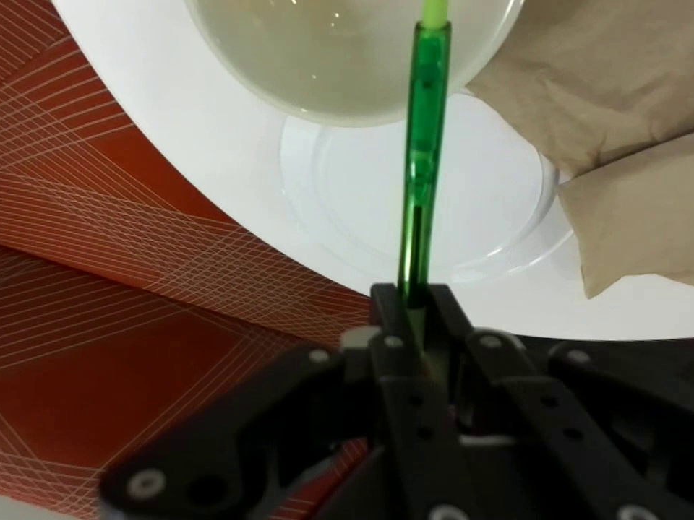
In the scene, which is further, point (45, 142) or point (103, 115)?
point (45, 142)

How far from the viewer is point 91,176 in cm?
73.0

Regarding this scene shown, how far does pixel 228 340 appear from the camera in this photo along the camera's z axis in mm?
884

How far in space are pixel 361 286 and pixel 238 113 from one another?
6.08 inches

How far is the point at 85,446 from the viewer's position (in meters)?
0.74

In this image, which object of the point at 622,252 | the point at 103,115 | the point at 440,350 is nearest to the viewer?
the point at 440,350

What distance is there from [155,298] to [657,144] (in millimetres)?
793

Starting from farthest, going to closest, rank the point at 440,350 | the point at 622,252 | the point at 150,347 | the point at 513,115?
the point at 150,347
the point at 622,252
the point at 513,115
the point at 440,350

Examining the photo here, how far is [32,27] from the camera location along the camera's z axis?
586 mm

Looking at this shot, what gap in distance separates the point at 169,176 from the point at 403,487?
27.44 inches

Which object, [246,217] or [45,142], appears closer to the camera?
[246,217]

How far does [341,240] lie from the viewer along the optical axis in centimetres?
36.3

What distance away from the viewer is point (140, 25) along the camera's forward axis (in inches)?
11.02

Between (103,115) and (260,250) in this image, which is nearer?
(103,115)

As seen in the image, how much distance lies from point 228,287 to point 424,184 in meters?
0.73

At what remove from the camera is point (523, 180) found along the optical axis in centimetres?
30.5

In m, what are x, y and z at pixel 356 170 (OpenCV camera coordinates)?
(0.006, -0.054, 0.321)

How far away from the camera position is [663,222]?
30.9cm

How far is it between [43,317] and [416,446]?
897mm

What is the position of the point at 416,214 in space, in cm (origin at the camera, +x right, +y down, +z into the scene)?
(1.9, -1.3, 15.2)

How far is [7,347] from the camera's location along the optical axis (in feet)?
2.59

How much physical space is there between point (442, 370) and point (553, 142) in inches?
7.19

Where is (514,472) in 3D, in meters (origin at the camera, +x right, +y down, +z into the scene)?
(0.028, 0.036, 0.091)
